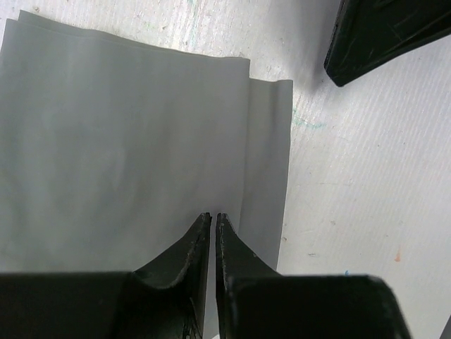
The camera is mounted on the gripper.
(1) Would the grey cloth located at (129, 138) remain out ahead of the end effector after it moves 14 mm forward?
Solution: yes
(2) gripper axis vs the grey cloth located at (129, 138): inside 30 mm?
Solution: no
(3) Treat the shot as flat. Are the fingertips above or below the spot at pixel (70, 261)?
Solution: above
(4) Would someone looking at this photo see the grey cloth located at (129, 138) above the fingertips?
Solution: yes
